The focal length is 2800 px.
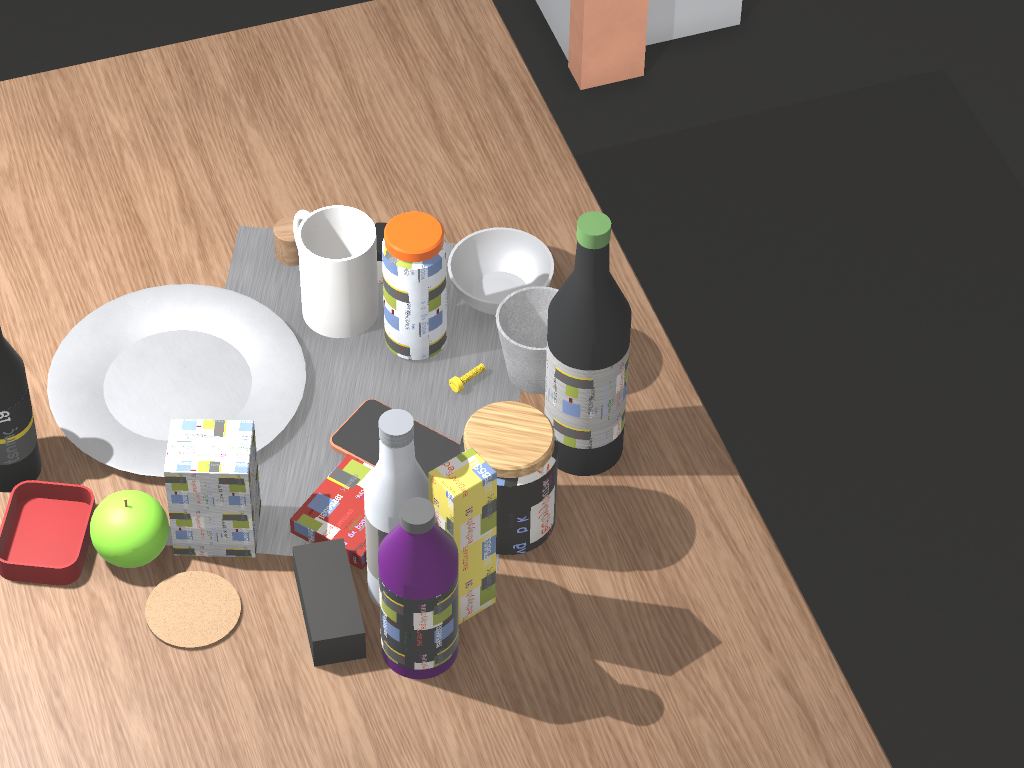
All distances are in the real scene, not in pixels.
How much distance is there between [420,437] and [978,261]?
162.3 cm

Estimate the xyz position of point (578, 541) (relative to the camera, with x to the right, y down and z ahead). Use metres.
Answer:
(0.062, 0.146, 2.597)

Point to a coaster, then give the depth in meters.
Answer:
(193, 610), 2.534 meters

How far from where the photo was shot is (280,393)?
269.8cm

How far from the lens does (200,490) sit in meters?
2.507

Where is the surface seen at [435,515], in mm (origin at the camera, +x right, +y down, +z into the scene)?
(-67, 115, 2441)

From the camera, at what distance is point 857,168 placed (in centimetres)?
420.4

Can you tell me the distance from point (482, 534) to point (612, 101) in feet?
6.335

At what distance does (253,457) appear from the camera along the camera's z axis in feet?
8.315

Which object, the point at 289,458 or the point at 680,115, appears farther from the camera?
the point at 680,115

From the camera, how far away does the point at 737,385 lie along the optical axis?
3.912m

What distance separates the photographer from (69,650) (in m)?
2.507

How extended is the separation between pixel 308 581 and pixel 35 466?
0.304 m

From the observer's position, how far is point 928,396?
3.903 m

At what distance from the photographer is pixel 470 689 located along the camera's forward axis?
248.5 centimetres

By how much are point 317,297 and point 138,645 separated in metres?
0.411

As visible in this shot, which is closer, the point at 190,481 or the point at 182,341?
the point at 190,481

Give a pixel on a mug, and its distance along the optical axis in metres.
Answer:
(337,270), 2.690 metres
